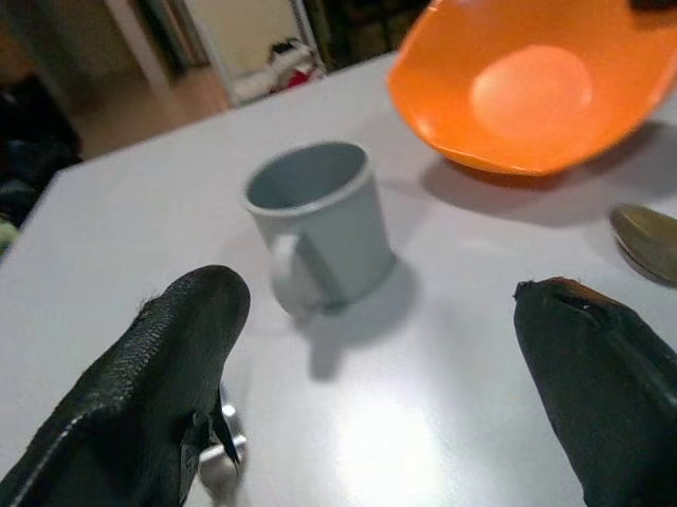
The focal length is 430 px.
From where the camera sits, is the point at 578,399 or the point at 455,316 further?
the point at 455,316

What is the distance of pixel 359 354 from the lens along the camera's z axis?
0.25m

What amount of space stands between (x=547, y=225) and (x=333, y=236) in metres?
0.15

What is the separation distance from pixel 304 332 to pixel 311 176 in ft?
0.34

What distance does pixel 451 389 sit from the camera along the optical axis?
22.3 centimetres

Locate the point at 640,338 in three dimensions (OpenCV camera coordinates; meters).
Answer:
(0.047, 0.013, 0.068)

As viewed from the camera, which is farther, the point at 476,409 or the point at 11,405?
the point at 11,405

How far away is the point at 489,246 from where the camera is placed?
11.44 inches

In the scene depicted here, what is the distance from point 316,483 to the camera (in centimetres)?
20.5

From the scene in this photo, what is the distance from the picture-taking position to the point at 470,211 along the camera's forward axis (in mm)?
324

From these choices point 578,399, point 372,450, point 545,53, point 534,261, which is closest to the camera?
point 578,399

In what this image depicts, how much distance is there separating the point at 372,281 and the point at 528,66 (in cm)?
23.9

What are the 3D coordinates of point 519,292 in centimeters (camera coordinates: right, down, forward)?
(4.2, 0.9, 10.2)

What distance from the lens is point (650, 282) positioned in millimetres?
236

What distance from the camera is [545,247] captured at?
276 mm

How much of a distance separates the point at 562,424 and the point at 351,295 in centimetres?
20.0

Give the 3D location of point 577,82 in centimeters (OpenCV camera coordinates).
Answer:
(18.3, -13.4, 33.7)

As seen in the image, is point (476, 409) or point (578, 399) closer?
point (578, 399)

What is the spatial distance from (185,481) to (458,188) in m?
0.32

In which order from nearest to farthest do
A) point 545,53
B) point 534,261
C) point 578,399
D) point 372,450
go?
point 578,399 < point 372,450 < point 534,261 < point 545,53

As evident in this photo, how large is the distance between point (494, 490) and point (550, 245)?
6.17 inches

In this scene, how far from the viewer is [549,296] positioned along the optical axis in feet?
0.28

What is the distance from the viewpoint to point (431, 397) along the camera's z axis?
8.76 inches
